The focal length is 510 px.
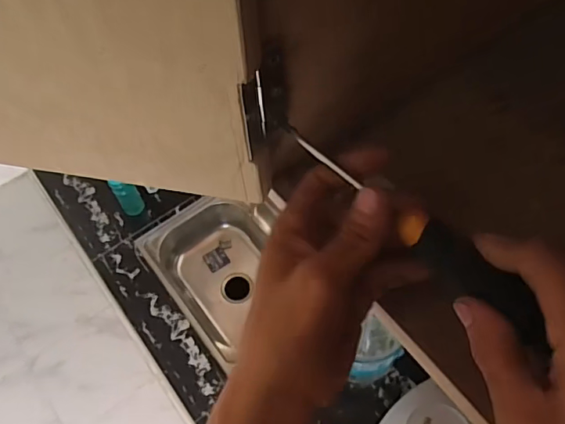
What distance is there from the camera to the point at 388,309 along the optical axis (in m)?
0.315

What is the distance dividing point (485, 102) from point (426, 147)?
0.070 m

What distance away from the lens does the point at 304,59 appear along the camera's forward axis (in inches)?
11.92

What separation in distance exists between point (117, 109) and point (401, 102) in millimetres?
221

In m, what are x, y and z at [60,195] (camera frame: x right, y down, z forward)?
(-0.807, -0.058, 1.849)

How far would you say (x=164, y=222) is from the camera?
180.6cm

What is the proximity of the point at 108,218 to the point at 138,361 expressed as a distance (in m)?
0.965

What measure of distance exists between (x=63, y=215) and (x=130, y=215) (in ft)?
0.826

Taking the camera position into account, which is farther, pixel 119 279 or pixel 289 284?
pixel 119 279

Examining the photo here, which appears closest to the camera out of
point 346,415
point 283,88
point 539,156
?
point 283,88

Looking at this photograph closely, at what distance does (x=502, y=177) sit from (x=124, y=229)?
163.6 cm

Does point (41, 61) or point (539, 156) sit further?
point (539, 156)

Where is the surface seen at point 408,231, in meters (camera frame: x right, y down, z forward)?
(0.066, 0.010, 0.264)

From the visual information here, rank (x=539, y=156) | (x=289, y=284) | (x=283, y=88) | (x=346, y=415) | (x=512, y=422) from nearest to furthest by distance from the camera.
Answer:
(x=512, y=422)
(x=289, y=284)
(x=283, y=88)
(x=539, y=156)
(x=346, y=415)

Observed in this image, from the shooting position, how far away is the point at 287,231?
0.918 feet

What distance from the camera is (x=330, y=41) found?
1.056 ft

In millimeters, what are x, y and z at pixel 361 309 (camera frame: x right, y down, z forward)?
(48, 59, 310)

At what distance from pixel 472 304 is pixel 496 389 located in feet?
0.127

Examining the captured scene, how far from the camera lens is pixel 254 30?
23.7 cm

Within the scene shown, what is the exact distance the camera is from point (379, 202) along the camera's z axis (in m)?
0.254

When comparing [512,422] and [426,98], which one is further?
[426,98]

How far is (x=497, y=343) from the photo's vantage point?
0.230m

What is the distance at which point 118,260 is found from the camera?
1.728m
